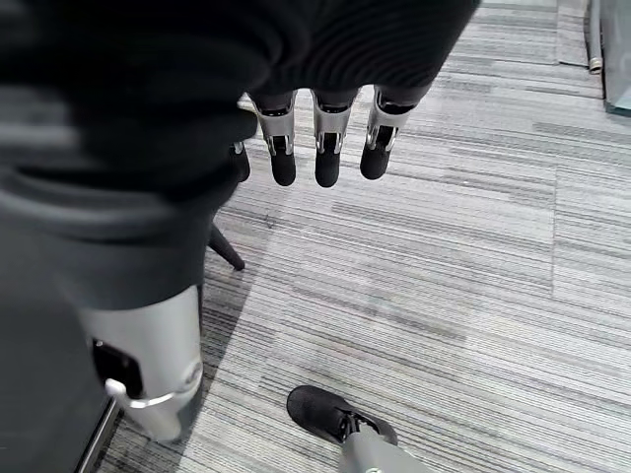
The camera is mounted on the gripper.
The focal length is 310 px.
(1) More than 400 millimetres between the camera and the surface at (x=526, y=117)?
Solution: yes
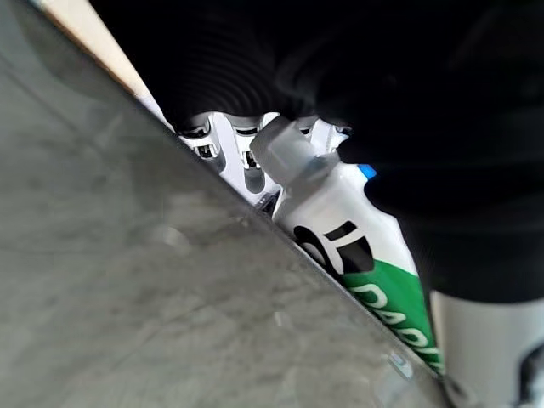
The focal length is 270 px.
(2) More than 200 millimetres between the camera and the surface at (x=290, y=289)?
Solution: no
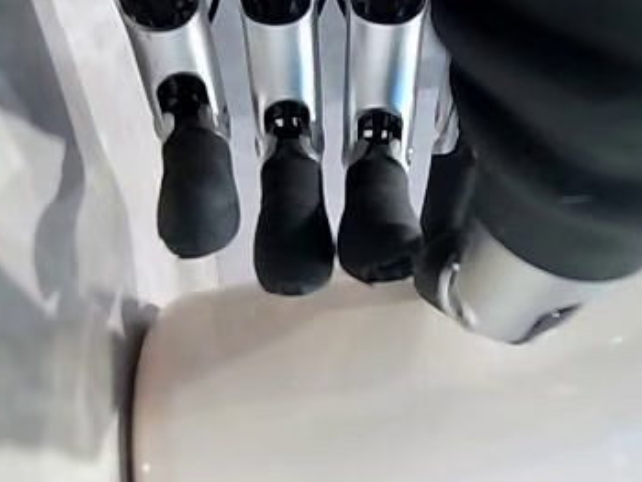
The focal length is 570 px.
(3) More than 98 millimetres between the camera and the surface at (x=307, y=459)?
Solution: yes
